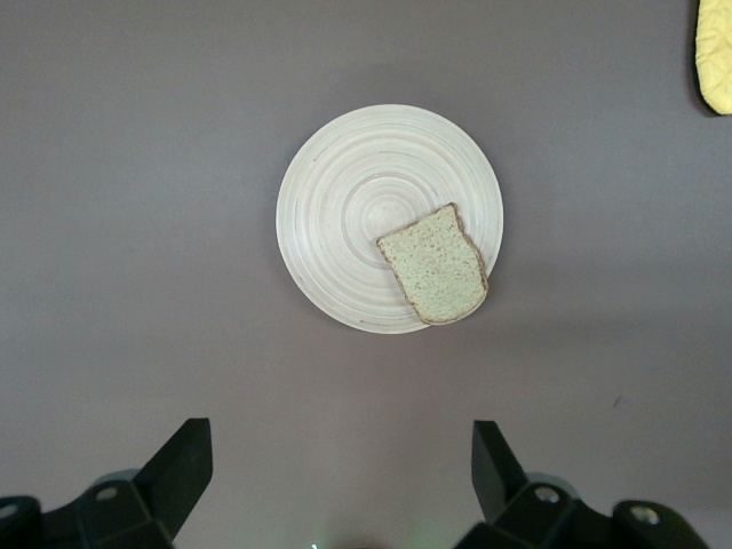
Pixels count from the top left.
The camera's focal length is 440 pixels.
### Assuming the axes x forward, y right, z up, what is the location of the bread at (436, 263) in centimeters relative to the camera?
(58.3, 8.7, 2.1)

